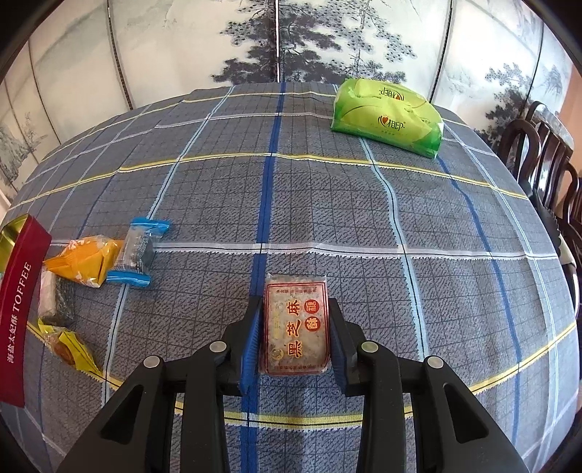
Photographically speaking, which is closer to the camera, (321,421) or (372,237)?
(321,421)

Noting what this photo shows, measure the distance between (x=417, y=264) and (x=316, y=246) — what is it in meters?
0.076

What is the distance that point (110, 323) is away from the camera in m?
0.114

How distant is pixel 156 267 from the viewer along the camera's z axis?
14.1cm

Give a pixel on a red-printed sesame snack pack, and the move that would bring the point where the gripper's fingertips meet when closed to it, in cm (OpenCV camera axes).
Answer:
(296, 325), offset (0.1, 0.1, -2.7)

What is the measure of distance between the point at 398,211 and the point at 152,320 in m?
0.202

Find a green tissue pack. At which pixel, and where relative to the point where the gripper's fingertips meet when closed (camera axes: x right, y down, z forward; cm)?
(387, 116), offset (10.4, -17.9, 7.1)

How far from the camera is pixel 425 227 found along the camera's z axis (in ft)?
0.534

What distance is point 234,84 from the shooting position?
1.563 feet

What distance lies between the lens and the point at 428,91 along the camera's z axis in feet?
1.584

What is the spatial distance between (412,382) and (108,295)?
19.6 centimetres

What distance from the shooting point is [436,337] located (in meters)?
0.114

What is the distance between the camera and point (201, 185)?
186 millimetres

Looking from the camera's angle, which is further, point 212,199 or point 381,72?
point 381,72

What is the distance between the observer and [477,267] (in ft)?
0.461

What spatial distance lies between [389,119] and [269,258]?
199 millimetres

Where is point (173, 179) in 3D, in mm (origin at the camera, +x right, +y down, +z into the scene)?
(-118, -67, 193)

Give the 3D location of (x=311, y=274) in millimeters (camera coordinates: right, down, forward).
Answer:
(12, 17, 139)

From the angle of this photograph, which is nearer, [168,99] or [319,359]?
[319,359]
